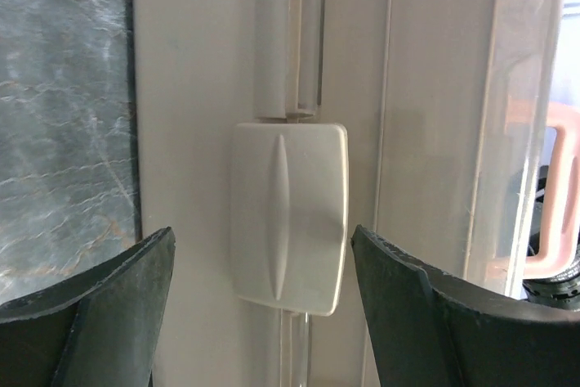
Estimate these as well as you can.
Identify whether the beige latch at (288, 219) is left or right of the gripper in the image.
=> My answer: right.
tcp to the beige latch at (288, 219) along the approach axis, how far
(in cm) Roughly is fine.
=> Estimated 1cm.
